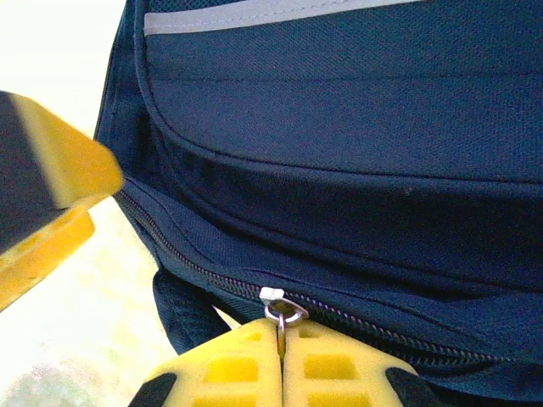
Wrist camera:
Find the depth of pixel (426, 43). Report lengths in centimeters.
9 centimeters
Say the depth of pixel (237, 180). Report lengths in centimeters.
13 centimeters
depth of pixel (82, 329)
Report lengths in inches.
9 inches
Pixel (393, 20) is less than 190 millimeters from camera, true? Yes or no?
Yes
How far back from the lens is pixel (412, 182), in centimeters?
9 centimeters
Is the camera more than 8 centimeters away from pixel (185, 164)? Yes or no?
Yes
